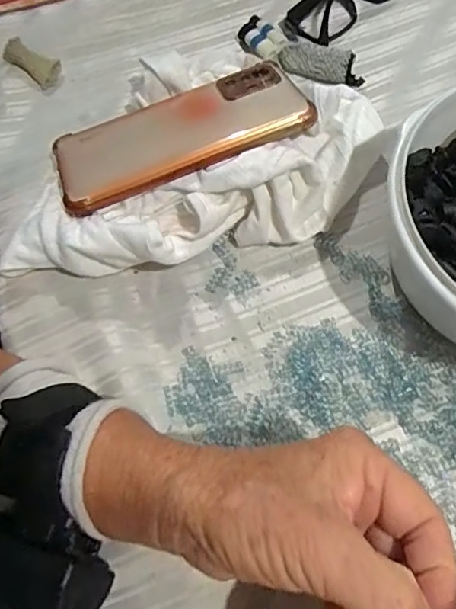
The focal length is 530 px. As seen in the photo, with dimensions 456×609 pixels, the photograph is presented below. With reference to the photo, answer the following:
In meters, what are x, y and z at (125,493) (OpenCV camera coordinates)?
(-0.042, 0.076, 0.235)

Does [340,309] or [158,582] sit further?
[340,309]

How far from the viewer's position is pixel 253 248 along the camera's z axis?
0.337 meters

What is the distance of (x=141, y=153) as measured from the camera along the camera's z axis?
322 millimetres

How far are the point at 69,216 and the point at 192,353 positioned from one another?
0.359ft

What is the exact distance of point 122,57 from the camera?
15.61 inches

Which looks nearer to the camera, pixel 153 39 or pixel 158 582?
pixel 158 582

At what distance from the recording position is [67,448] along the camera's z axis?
0.246 m

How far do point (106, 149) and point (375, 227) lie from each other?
18.1cm

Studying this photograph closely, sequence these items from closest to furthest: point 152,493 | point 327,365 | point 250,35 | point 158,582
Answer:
point 152,493, point 158,582, point 327,365, point 250,35

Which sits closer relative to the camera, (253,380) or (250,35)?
(253,380)

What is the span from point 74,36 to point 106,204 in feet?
0.603

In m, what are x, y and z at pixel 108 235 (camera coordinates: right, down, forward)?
(-0.068, -0.041, 0.303)

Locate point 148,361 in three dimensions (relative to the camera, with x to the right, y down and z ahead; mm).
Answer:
(-45, 31, 317)

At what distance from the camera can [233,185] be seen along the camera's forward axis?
31.2 centimetres

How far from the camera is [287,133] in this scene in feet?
1.030

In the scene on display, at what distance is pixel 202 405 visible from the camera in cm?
31.0

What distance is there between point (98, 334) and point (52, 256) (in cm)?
5.3

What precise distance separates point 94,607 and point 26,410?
90 millimetres

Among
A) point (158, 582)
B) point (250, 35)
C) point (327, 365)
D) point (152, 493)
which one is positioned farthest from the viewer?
point (250, 35)

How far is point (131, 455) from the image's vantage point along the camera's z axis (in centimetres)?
23.6

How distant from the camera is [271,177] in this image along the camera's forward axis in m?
0.307

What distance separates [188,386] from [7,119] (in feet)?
0.799
